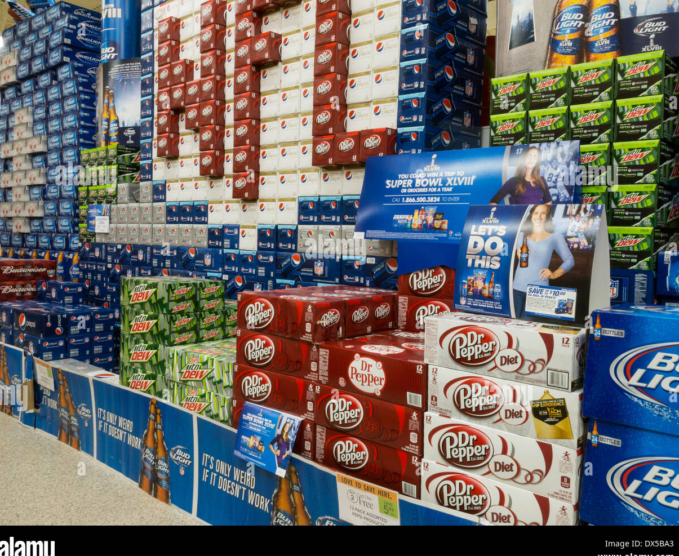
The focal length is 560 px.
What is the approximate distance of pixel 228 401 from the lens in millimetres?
2910

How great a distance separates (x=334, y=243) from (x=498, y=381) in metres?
2.08

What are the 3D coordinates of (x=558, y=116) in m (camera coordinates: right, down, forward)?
(1.02, -0.75, 2.60)

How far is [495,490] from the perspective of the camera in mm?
1816

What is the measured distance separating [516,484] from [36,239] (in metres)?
7.17

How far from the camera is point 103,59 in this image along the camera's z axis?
599 centimetres

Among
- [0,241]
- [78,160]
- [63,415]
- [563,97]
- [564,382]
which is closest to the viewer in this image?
[564,382]

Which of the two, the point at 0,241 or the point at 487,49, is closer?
the point at 487,49

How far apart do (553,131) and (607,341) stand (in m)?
1.32

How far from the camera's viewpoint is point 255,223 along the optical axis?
4.37 m

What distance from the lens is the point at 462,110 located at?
138 inches

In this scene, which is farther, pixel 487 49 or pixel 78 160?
pixel 78 160

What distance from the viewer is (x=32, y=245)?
7300 millimetres

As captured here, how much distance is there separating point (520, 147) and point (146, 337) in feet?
8.12

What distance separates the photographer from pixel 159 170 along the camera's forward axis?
5244mm

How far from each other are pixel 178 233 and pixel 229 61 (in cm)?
155

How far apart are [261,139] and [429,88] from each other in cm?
156

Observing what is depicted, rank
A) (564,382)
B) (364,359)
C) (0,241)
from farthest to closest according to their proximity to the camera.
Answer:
(0,241) → (364,359) → (564,382)

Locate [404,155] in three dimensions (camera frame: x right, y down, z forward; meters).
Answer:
(0.35, -0.66, 3.02)

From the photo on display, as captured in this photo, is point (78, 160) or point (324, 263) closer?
point (324, 263)

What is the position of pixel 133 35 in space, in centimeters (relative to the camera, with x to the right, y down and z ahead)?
(-222, -262, 601)

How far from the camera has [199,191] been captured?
4.86 metres

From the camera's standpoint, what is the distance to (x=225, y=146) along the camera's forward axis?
4.64 meters
